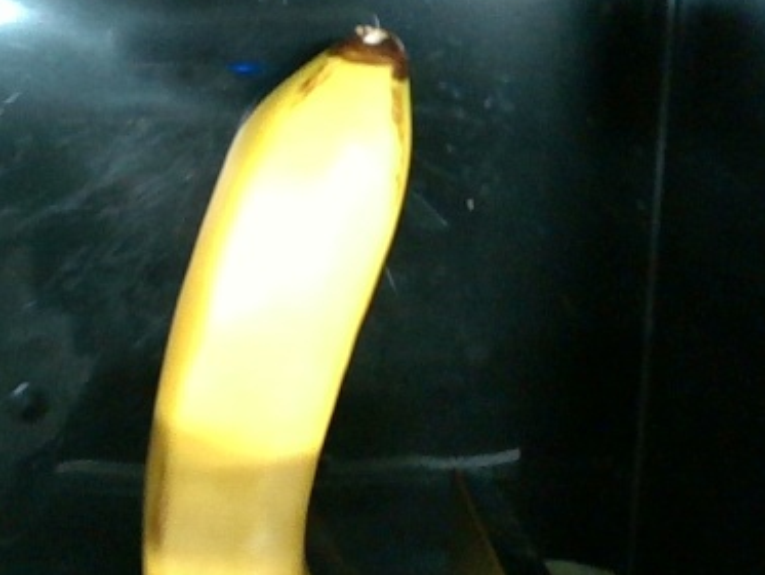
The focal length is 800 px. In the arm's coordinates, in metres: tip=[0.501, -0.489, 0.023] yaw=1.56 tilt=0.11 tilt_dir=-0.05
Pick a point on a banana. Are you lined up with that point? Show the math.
Banana: at (296, 231)
Going straight down, the gripper lands at: (215, 511)
Offset right in the picture ≈ 0.017 m
Offset up in the picture ≈ 0.062 m
Picture right, in the arm's axes = (cos(yaw), sin(yaw)) = (cos(1.56), sin(1.56)) = (0.011, 1.000)
Picture up, in the arm's axes = (-sin(yaw), cos(yaw)) = (-1.000, 0.011)
Move = offset right × picture right + offset up × picture up = 0.017 × (0.011, 1.000) + 0.062 × (-1.000, 0.011) = (-0.062, 0.018) m
Target = tip + move = (0.501, -0.489) + (-0.062, 0.018) = (0.439, -0.471) m
Length of the move = √((-0.062)² + 0.018²) = 0.065 m
Lined up (within 0.02 m)? 0.065 ≥ 0.02, so no
